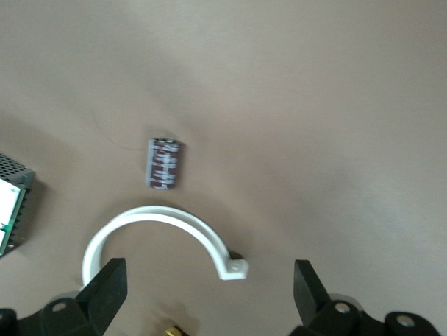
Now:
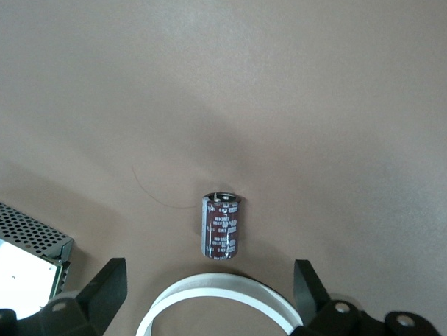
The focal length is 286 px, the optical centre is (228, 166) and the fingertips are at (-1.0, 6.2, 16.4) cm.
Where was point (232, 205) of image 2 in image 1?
[174, 146]
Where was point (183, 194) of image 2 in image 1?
[134, 137]
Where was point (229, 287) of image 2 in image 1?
[167, 215]
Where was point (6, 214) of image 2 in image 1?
out of view
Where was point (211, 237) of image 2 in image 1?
[153, 170]
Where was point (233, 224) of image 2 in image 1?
[173, 161]
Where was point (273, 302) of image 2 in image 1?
[202, 229]
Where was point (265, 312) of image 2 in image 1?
[194, 235]
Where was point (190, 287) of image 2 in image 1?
[136, 213]
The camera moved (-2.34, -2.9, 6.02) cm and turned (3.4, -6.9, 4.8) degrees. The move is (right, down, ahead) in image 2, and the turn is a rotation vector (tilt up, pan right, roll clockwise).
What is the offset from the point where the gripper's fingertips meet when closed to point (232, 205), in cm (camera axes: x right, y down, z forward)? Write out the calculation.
In image 1: (174, 146)
Lens distortion: small
With the camera's turn undone = (174, 146) rotated by (-3.4, 6.9, -4.8) degrees = (208, 166)
Parallax in y = 166 - 205 = -39 px
Pixels from centre = 166 - 166 = 0 px
Depth = (focal length · move down - pixels from centre · move ahead) / parallax = (286 · (-2.9) - 0 · 6.02) / (-39) = (-829.4 - 0) / (-39) = -829.4 / (-39) = 21.3 cm
Right of the camera = (x - centre x) · depth / focal length = (232 - 228) · 21.3 / 286 = 0.3 cm
Down from the camera = (y - centre y) · depth / focal length = (205 - 166) · 21.3 / 286 = 2.9 cm
Offset = (right, down, depth) - fingertips = (0.3, 2.9, 21.3) - (-1.0, 6.2, 16.4) = (1.3, -3.3, 4.9) cm
Between the fingers? no
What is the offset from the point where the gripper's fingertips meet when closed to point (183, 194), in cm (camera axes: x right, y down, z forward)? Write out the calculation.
In image 1: (134, 137)
Lens distortion: small
With the camera's turn undone = (134, 137) rotated by (-3.4, 6.9, -4.8) degrees = (170, 161)
Parallax in y = 161 - 194 = -33 px
Pixels from centre = 161 - 166 = -5 px
Depth = (focal length · move down - pixels from centre · move ahead) / parallax = (286 · (-2.9) - (-5) · 6.02) / (-33) = (-829.4 - (-30.1)) / (-33) = -799.3 / (-33) = 24.2 cm
Right of the camera = (x - centre x) · depth / focal length = (183 - 228) · 24.2 / 286 = -3.8 cm
Down from the camera = (y - centre y) · depth / focal length = (194 - 166) · 24.2 / 286 = 2.4 cm
Offset = (right, down, depth) - fingertips = (-3.8, 2.4, 24.2) - (-1.0, 6.2, 16.4) = (-2.8, -3.8, 7.8) cm
Between the fingers? no
